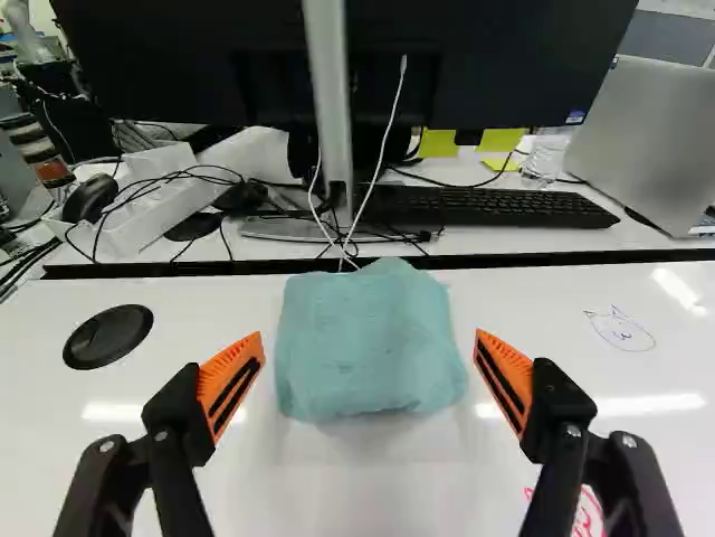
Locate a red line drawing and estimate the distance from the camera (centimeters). x=589, y=518, 18.4 centimeters
